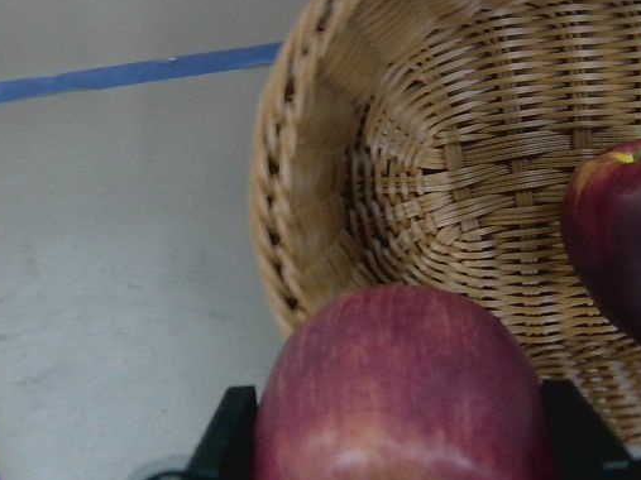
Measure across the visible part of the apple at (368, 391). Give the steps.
Actual size ≈ 6.9 cm
Opposite edges: (263, 391), (539, 391)
Apparent size = 539 - 263 = 276 px
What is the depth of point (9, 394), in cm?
29.5
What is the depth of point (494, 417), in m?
0.129
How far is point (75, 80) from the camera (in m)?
0.274
